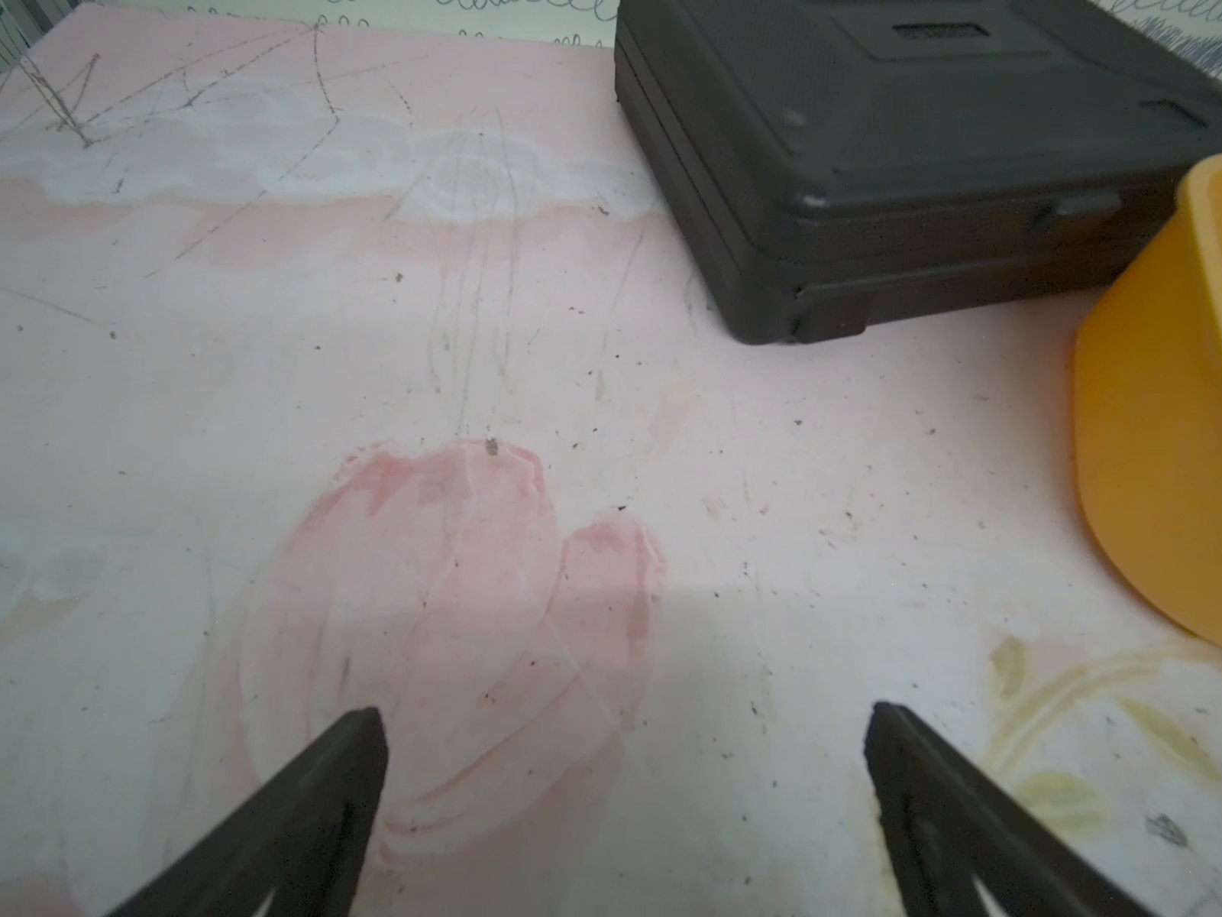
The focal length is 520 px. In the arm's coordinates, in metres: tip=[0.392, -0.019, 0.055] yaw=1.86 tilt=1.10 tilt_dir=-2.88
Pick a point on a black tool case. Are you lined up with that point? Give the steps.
Black tool case: at (902, 157)
Where the gripper would land, going straight down: (617, 765)
Offset right in the picture ≈ 0.084 m
Offset up in the picture ≈ 0.146 m
Picture right, in the arm's axes = (cos(yaw), sin(yaw)) = (cos(1.86), sin(1.86)) = (-0.285, 0.958)
Picture up, in the arm's axes = (-sin(yaw), cos(yaw)) = (-0.958, -0.285)
Move = offset right × picture right + offset up × picture up = 0.084 × (-0.285, 0.958) + 0.146 × (-0.958, -0.285) = (-0.164, 0.039) m
Goal = tip + move = (0.392, -0.019) + (-0.164, 0.039) = (0.228, 0.020) m
Distance to move = √((-0.164)² + 0.039²) = 0.169 m
Lined up (within 0.02 m)? 0.169 ≥ 0.02, so no
